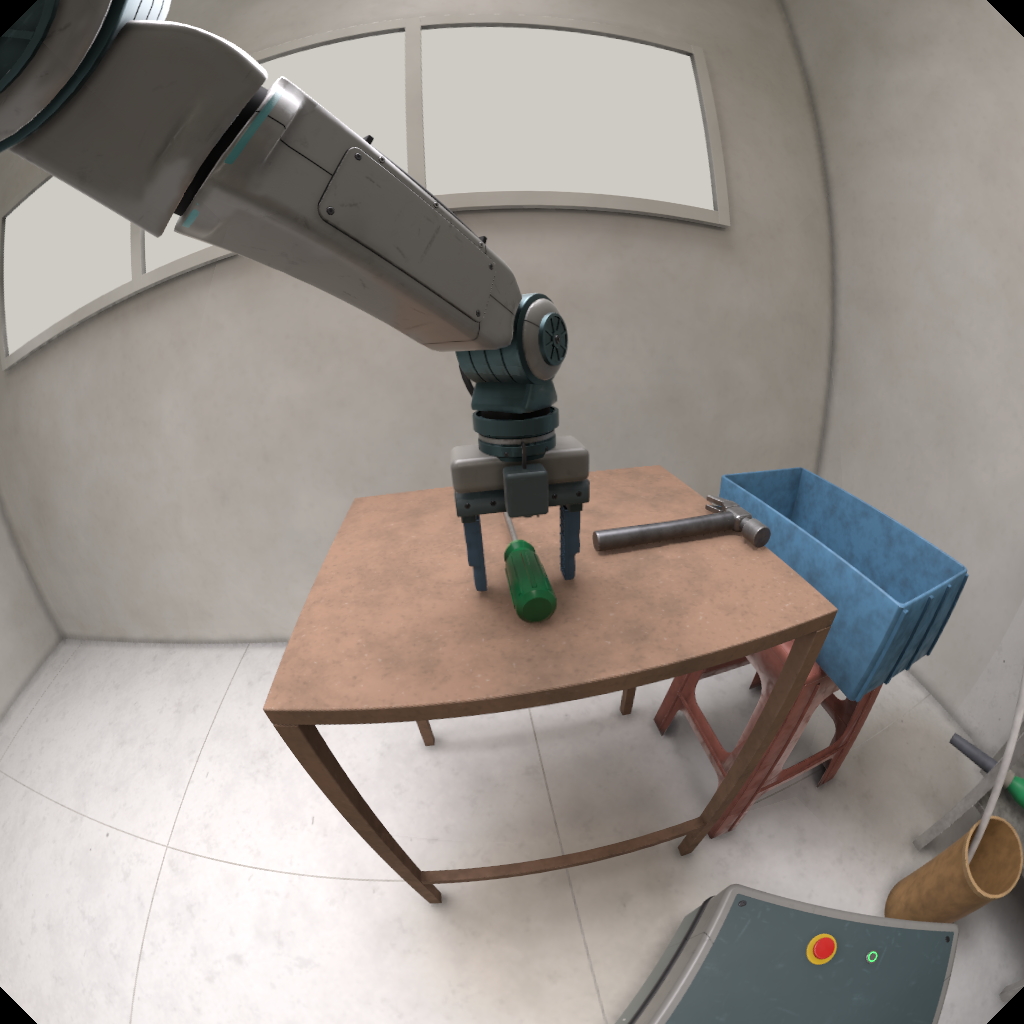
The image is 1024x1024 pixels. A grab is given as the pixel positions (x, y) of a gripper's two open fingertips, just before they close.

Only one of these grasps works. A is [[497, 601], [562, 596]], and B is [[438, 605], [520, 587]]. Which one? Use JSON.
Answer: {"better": "A", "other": "finger_hits_object"}

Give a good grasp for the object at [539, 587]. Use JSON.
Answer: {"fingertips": [[498, 597], [556, 587]]}

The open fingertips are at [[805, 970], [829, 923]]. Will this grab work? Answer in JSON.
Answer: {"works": true}

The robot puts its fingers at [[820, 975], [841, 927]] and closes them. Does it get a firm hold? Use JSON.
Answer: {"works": false, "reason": "slips"}

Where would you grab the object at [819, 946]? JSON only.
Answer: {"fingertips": [[806, 943], [839, 953]]}

